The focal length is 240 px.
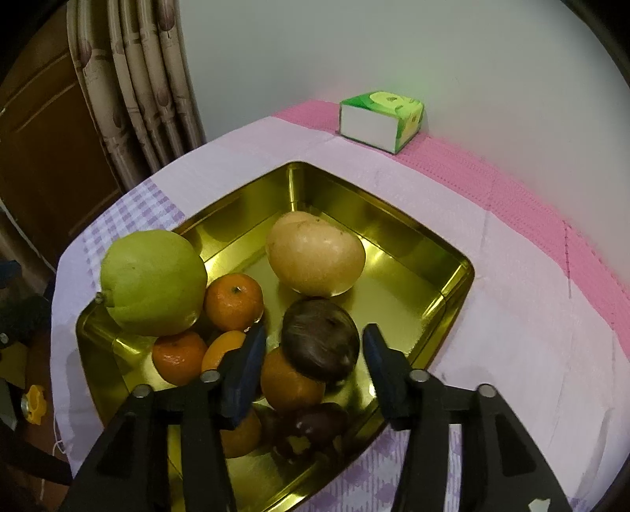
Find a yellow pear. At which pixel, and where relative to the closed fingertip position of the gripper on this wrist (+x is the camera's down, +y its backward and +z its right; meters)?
(315, 258), offset (-0.042, -0.006, 0.000)

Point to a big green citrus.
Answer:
(154, 282)

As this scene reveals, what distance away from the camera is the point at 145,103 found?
59.5 centimetres

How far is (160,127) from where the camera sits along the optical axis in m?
0.725

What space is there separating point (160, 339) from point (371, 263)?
16.5 cm

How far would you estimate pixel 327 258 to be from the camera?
5.30 inches

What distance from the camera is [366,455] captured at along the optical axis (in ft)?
0.373

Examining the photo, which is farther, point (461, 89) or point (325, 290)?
point (461, 89)

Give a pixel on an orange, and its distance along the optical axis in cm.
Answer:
(289, 382), 11.4 cm

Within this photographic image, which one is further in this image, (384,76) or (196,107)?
(196,107)

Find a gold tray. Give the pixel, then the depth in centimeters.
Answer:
(452, 284), 15.7 centimeters

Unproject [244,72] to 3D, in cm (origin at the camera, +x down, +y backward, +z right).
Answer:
(-56.0, -50.5, -19.7)

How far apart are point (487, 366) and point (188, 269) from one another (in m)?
0.217

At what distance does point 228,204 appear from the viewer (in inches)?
7.01

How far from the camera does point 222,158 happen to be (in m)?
0.302

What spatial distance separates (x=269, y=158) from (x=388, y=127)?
0.167 meters

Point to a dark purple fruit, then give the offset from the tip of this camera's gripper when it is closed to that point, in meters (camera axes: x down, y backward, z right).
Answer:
(321, 345), offset (-0.004, 0.031, 0.002)

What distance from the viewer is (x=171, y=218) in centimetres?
23.2

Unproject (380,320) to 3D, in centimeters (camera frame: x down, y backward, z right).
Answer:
(3.7, -16.7, 4.8)

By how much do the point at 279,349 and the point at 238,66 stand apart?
0.761 metres

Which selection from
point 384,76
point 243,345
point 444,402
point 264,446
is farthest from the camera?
point 384,76

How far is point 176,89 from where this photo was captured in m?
0.656
